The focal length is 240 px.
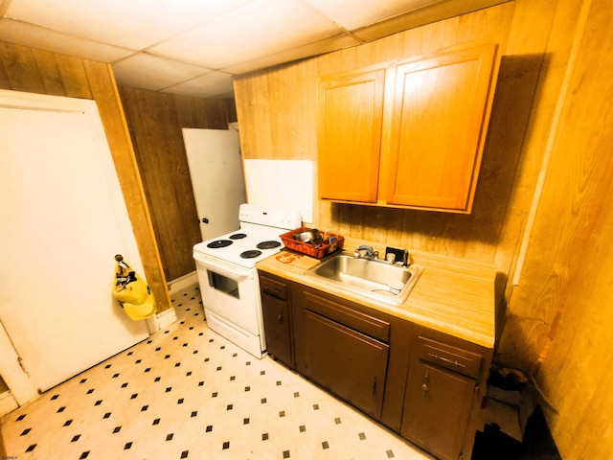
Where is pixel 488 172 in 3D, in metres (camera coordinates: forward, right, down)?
(1.41, 1.07, -0.34)

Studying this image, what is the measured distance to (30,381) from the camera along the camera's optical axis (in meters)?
1.79

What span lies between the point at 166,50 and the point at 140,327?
2394 mm

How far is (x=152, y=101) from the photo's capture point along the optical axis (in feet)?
8.97

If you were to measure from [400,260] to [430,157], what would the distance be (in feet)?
2.32

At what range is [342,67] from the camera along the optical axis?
1770mm

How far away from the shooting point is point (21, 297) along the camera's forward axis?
5.51 ft

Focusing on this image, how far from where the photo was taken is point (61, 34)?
1377 mm

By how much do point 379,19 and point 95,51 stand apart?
6.13 feet

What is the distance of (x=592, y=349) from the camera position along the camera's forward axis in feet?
3.56

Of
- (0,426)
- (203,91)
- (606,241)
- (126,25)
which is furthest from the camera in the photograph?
(203,91)

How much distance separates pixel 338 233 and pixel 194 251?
132cm

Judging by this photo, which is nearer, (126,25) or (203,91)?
(126,25)

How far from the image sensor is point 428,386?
1215 millimetres

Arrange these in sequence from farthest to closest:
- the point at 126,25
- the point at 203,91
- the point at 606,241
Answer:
the point at 203,91 > the point at 126,25 > the point at 606,241

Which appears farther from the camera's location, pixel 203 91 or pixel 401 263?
pixel 203 91

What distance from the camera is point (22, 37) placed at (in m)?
1.41

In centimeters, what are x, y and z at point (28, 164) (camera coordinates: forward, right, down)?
(161, -188, -44)

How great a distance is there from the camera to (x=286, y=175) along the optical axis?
2.29 metres

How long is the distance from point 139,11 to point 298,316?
1922 millimetres

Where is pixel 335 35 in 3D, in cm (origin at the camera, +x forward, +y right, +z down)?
(153, 19, -124)

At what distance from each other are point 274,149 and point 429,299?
6.00ft

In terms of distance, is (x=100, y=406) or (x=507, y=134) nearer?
(x=507, y=134)
